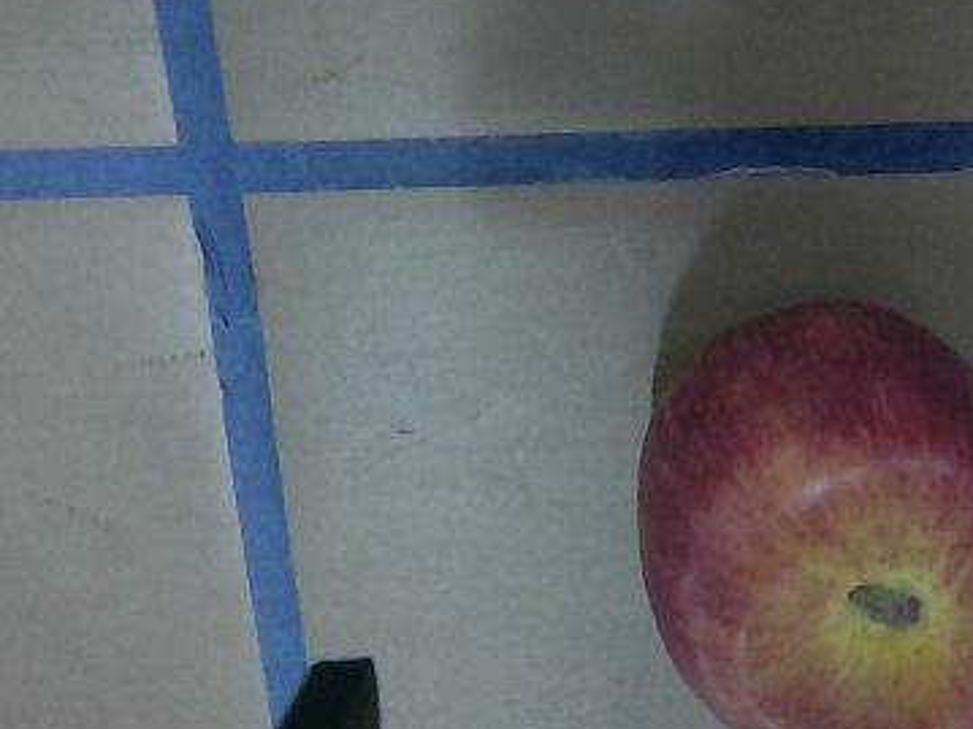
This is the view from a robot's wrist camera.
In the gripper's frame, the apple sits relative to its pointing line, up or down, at 0.2 cm up.
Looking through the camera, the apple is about 20.0 cm away.
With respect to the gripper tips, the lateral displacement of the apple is 1.8 cm right.
